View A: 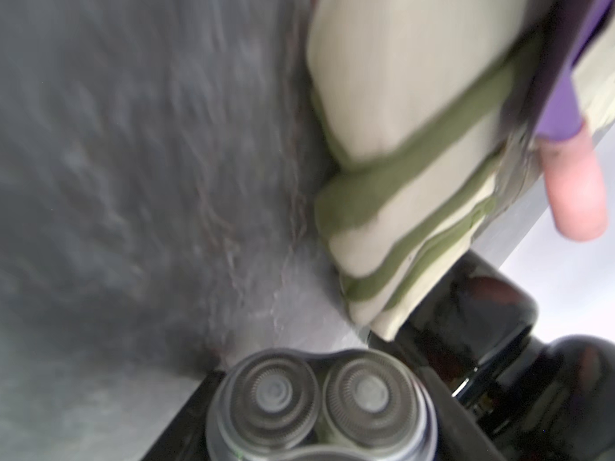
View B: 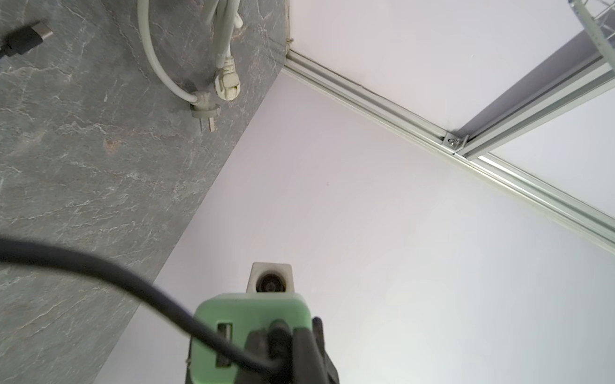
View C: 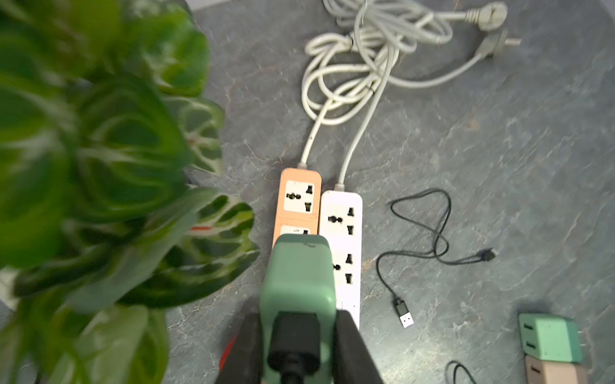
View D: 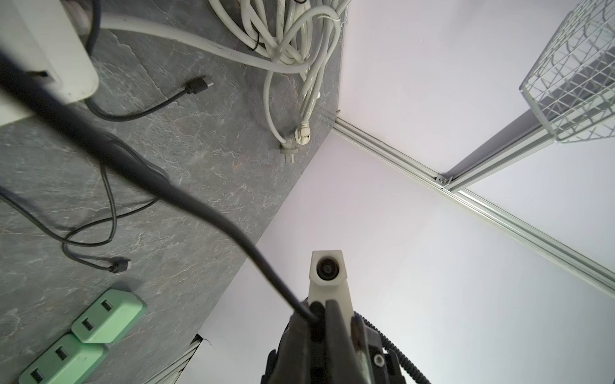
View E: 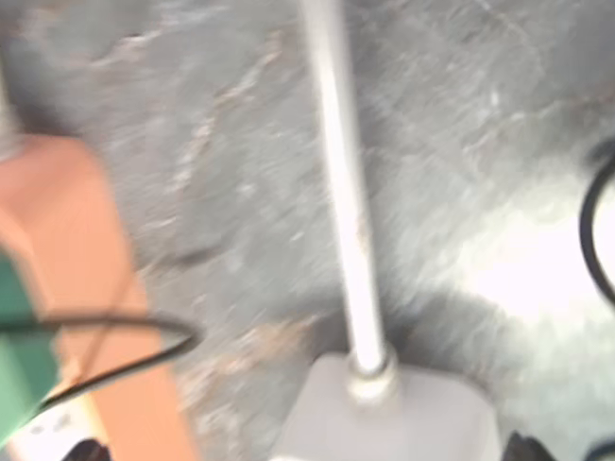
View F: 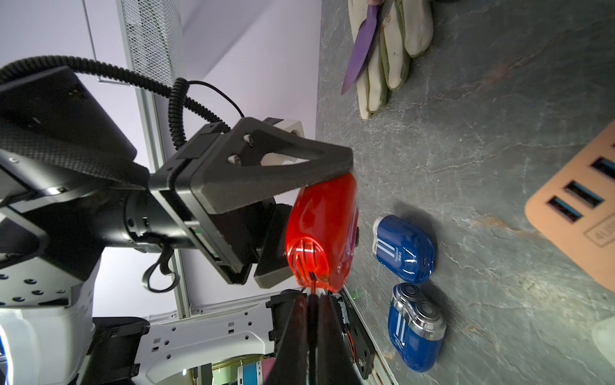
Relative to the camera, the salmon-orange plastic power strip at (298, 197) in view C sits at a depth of 299 millimetres.
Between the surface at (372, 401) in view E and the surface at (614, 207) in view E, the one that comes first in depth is the surface at (614, 207) in view E.
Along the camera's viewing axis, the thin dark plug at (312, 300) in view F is 87 millimetres out.
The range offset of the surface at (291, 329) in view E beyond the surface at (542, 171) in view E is 56 millimetres.
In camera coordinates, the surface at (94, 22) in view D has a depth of 112 millimetres.
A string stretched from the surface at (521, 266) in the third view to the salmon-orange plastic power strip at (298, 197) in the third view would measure 291 millimetres.
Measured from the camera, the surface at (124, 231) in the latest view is 150 millimetres away.
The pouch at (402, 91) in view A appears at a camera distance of 51 millimetres.
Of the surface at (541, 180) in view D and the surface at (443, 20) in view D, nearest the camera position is the surface at (443, 20) in view D.
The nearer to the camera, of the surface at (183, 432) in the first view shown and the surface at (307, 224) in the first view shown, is the surface at (183, 432) in the first view shown.
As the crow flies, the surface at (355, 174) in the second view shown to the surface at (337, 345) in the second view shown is 305 millimetres.
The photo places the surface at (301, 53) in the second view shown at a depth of 646 millimetres.
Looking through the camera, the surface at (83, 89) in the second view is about 199 millimetres away.
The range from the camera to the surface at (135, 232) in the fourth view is 215 millimetres.
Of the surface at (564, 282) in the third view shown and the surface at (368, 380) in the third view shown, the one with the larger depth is the surface at (564, 282) in the third view shown.
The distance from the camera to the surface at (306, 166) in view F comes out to 106 millimetres.
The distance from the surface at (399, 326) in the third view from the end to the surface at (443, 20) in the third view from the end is 649 millimetres.
